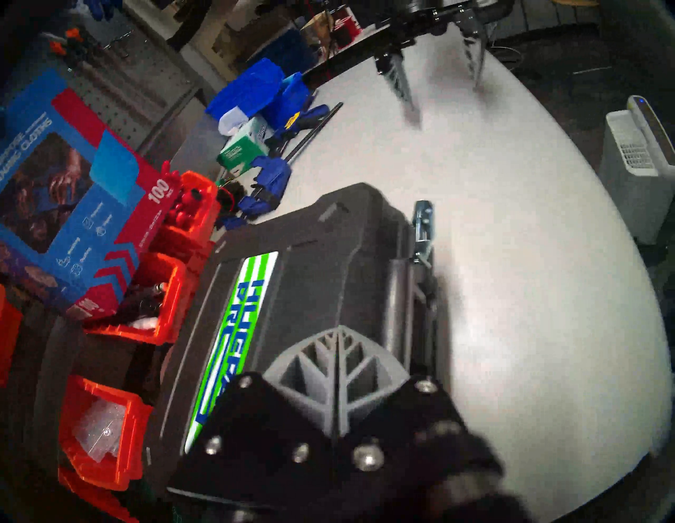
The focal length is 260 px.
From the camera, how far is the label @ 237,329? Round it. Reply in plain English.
It's 18 centimetres away.
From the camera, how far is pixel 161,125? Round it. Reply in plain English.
It's 50 centimetres away.
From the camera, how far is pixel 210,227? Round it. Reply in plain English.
It's 36 centimetres away.
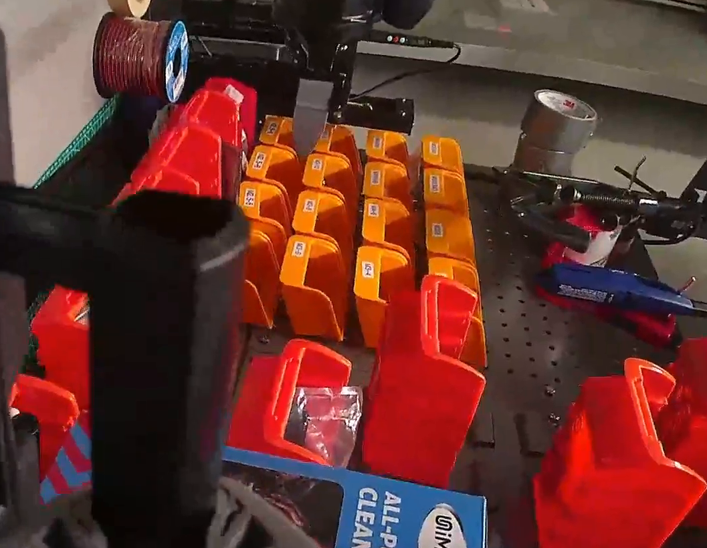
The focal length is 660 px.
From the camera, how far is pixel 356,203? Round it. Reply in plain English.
It's 92 centimetres away.
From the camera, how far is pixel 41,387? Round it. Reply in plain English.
It's 38 centimetres away.
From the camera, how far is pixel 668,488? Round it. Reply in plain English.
It's 47 centimetres away.
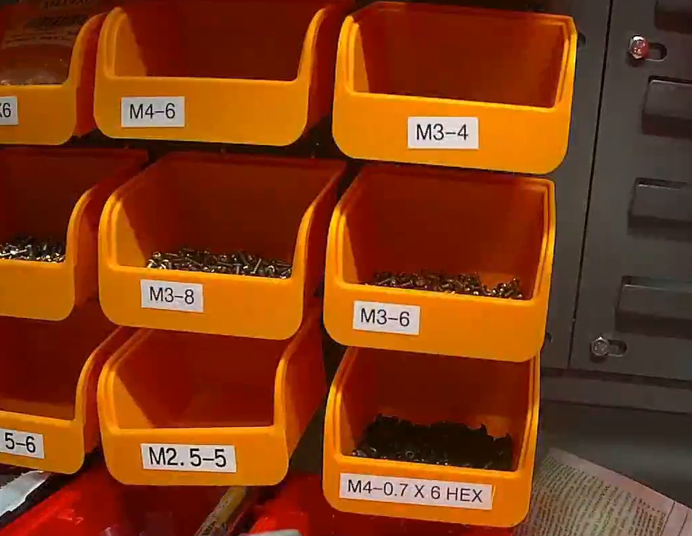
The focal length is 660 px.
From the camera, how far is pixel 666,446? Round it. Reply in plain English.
It's 33 centimetres away.
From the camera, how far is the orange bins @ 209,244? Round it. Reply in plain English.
It's 36 centimetres away.
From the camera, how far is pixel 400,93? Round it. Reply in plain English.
It's 33 centimetres away.
